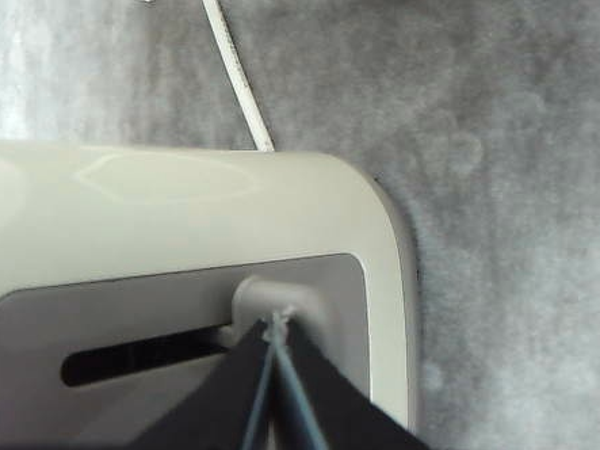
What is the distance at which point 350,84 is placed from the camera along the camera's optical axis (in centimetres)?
24.8

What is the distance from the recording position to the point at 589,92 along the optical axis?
7.14 inches

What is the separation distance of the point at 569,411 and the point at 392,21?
0.485 ft

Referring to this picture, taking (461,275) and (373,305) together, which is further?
(461,275)

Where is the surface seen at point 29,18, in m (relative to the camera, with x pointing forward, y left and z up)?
(0.498, 0.224, 0.171)

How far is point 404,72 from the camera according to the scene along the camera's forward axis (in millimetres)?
228

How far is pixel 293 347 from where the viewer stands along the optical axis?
113mm

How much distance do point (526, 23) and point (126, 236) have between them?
140 mm

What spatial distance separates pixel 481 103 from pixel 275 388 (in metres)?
0.13

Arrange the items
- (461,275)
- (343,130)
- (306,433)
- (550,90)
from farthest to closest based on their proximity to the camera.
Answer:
(343,130)
(461,275)
(550,90)
(306,433)

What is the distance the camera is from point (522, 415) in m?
0.20

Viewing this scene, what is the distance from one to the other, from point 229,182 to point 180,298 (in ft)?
0.14

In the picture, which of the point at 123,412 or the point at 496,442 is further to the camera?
the point at 496,442

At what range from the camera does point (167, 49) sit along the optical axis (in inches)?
13.78

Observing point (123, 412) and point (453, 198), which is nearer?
point (123, 412)

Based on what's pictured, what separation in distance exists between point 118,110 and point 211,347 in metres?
0.28

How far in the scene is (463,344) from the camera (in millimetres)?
216

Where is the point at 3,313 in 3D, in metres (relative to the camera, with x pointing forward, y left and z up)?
(0.117, 0.057, -0.017)

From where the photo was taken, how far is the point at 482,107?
0.21 meters

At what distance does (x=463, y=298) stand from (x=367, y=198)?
1.95 inches

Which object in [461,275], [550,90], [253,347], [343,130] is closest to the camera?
[253,347]

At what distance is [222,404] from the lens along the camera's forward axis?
92 millimetres

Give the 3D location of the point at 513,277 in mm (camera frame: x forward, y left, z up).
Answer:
(201, -70, -17)
